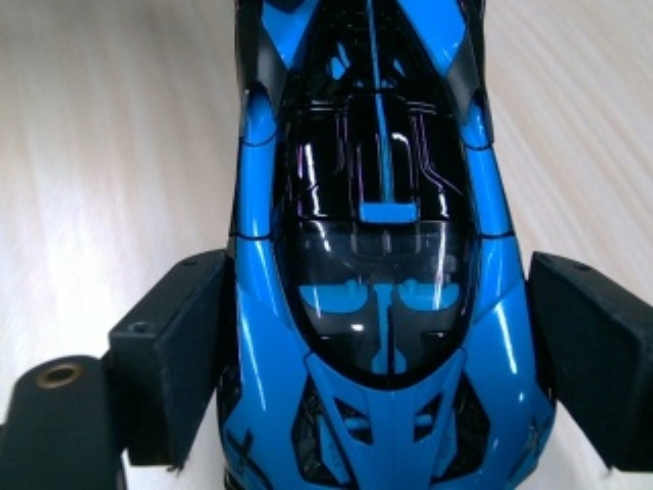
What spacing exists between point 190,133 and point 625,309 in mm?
169

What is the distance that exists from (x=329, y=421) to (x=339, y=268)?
0.087 ft

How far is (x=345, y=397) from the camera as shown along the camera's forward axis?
0.07m

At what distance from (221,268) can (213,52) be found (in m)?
0.16

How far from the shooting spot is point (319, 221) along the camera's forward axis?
8.5 centimetres

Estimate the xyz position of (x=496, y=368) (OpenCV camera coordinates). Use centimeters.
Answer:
(2.9, 2.1, 7.6)

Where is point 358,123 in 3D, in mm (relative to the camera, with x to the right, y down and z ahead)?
(6, -25, 90)

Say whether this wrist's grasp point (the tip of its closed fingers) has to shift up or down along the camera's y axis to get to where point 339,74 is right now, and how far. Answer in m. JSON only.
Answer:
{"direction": "up", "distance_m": 0.042}

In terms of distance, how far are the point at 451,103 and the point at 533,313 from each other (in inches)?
1.79

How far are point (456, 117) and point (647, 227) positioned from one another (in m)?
0.16

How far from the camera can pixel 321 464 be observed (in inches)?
2.86

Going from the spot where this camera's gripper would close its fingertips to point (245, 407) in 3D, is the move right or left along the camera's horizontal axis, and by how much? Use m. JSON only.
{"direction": "left", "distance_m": 0.024}

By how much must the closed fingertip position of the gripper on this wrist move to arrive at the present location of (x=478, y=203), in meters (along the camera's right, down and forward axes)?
(0.019, -0.015, -0.026)

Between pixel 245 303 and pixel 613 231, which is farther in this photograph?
pixel 613 231

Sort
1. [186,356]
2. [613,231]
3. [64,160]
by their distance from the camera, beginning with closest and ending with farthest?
[186,356]
[64,160]
[613,231]

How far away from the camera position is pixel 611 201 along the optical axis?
0.20 m

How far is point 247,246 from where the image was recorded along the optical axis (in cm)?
8.2

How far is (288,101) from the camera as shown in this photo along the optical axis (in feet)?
0.30

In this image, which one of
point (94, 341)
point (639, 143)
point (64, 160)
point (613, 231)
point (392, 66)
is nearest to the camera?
point (392, 66)

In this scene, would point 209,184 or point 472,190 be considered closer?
point 472,190

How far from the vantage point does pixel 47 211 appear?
0.542ft

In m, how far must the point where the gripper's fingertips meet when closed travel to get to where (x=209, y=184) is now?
0.09

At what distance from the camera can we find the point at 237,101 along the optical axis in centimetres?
19.9

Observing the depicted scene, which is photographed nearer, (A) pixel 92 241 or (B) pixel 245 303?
(B) pixel 245 303

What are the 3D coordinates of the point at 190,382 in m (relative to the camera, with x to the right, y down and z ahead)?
(-0.021, 0.022, 0.070)

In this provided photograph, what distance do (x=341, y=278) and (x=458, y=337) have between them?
0.075ft

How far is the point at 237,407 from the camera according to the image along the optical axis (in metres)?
0.07
